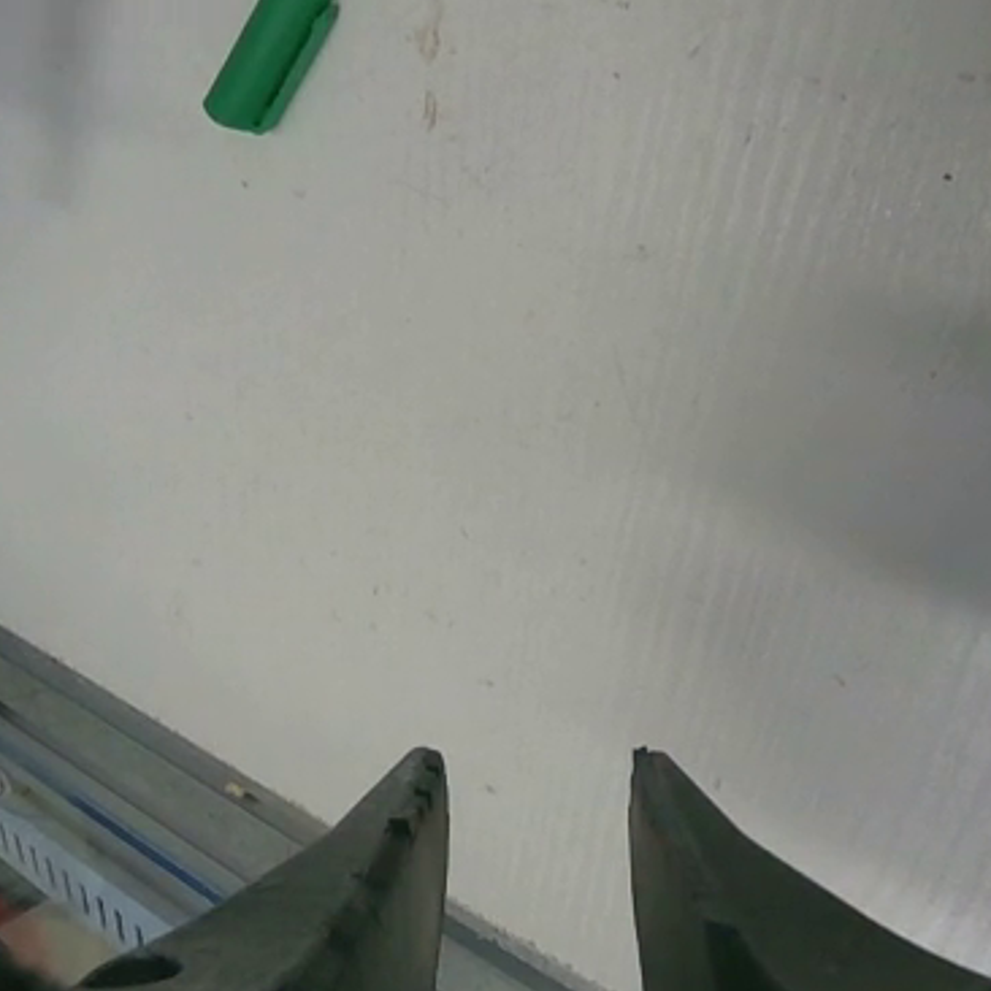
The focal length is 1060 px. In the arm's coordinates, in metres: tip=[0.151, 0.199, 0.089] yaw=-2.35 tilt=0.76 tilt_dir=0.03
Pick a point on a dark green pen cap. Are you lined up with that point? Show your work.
Dark green pen cap: pixel (288, 25)
Where the gripper would land if it went straight down: (752, 615)
Error right in the image: about -0.106 m
Error up in the image: about 0.109 m
Image right, in the arm's axes = (cos(yaw), sin(yaw)) = (cos(-2.35), sin(-2.35)) = (-0.703, -0.711)
Image up, in the arm's axes = (-sin(yaw), cos(yaw)) = (0.711, -0.703)
Move = error right * image right + error up * image up = -0.106 * (-0.703, -0.711) + 0.109 * (0.711, -0.703) = (0.152, -0.001) m
Target = tip + move = (0.151, 0.199) + (0.152, -0.001) = (0.303, 0.198) m
Distance to move = sqrt(0.152^2 + (-0.001)^2) = 0.152 m
Lined up (within 0.02 m)? 0.152 >= 0.02, so no
